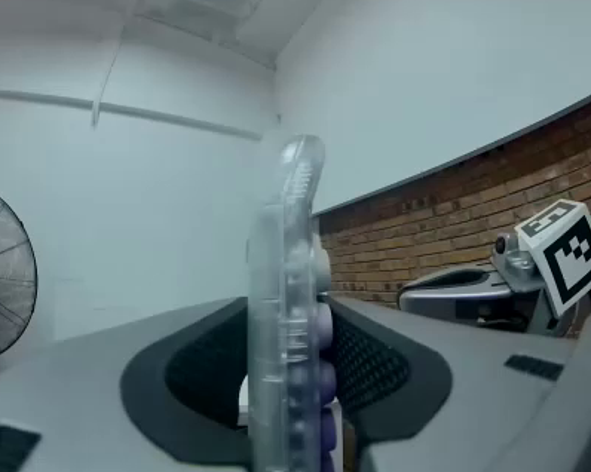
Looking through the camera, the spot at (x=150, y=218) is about 1.3 m away.
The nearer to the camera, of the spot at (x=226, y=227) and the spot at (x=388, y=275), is the spot at (x=388, y=275).
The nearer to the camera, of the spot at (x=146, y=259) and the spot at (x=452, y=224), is the spot at (x=452, y=224).
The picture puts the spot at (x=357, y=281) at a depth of 1.6 m.
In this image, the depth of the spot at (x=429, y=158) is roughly 1.0 m.
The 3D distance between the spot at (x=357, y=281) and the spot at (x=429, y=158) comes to 1.0 m.
